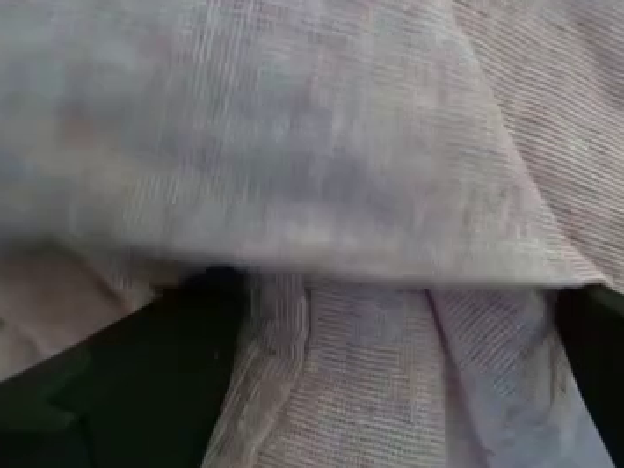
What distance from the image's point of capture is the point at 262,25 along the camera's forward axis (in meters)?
0.084

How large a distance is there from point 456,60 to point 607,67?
1.56 inches

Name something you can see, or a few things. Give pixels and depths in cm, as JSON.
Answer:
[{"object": "pink garment", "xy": [310, 124], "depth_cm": 8.5}]

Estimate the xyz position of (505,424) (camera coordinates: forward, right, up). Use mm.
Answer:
(106, 36, -36)

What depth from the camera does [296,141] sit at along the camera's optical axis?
85mm

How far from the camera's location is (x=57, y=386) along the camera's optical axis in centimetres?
6.4

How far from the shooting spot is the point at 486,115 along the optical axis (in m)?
0.088

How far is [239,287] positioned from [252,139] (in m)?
0.028

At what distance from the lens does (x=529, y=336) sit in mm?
103

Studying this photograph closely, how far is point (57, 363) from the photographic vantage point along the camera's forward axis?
7.0 cm

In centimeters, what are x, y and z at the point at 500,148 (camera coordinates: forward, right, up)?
(8.9, 3.0, 1.4)

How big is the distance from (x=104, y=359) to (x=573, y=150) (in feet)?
0.277

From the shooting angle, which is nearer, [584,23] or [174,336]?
[174,336]

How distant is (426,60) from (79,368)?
0.064 meters

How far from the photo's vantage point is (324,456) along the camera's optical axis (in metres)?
0.099

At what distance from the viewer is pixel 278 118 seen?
0.278 ft
